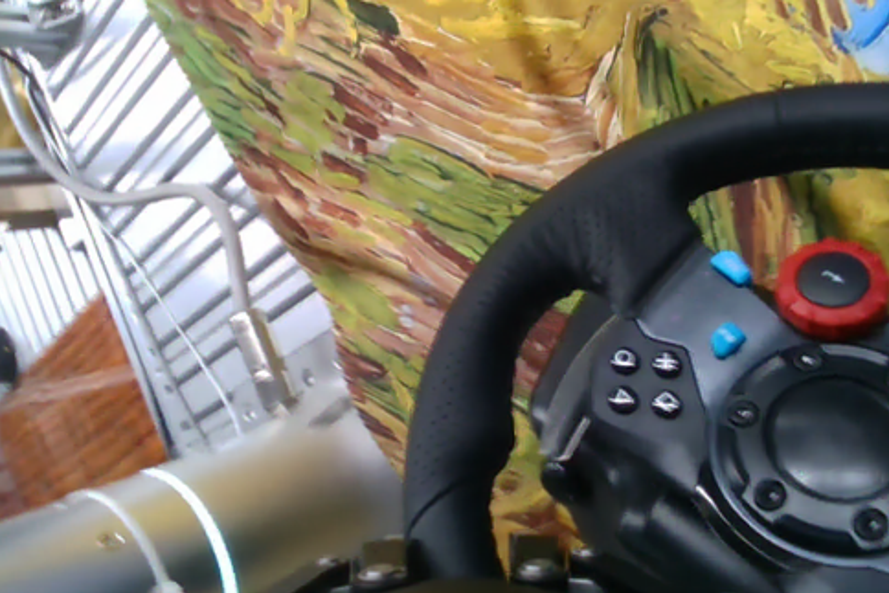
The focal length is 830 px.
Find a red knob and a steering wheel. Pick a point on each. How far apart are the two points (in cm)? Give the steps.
Red knob: pixel (834, 281), depth ≈ 23.5 cm
Steering wheel: pixel (810, 437), depth ≈ 23.3 cm
Difference in the image plane ≈ 4.4 cm
Depth difference = 23.5 − 23.3 = 0.2 cm
Straight-line distance = √(difference in the image plane² + depth difference²) = √(4.4² + 0.2²) = 4.4 cm
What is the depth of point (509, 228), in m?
0.302
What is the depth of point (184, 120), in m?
0.690
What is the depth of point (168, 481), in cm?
49.7
